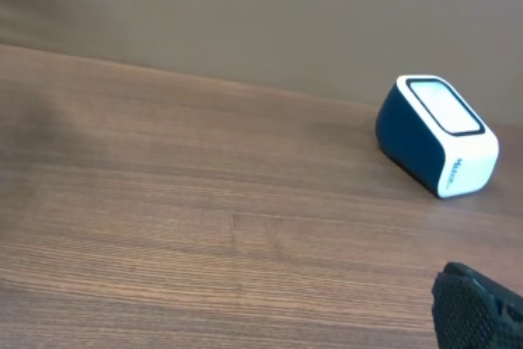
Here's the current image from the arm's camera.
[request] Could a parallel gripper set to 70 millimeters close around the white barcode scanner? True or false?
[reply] false
